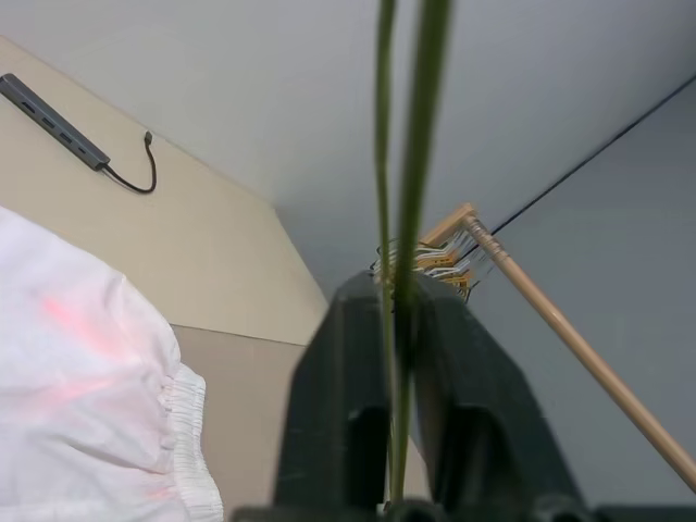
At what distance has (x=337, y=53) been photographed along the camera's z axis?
672 millimetres

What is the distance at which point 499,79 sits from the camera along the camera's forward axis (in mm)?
895

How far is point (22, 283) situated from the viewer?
27.9 centimetres

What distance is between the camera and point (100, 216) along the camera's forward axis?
16.41 inches

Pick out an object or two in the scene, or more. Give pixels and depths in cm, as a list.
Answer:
- dark grey adapter (54,123): 42.3 cm

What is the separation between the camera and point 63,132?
42.8 centimetres

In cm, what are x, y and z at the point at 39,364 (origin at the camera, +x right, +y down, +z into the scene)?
(-18.5, 6.1, 25.2)

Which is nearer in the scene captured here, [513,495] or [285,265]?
[513,495]

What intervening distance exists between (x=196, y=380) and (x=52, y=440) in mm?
126

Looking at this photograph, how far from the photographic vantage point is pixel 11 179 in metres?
0.345

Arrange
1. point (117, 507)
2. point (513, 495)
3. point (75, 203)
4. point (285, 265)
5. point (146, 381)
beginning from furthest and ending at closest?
point (285, 265), point (75, 203), point (146, 381), point (117, 507), point (513, 495)

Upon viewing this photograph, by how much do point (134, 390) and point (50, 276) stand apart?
102 mm

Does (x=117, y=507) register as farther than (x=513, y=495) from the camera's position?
Yes

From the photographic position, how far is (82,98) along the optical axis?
531mm

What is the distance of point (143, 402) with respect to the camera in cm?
29.2

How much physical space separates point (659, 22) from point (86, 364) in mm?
1335

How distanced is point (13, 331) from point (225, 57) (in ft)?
1.526

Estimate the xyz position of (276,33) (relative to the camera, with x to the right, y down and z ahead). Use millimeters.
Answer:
(-100, -323, 595)
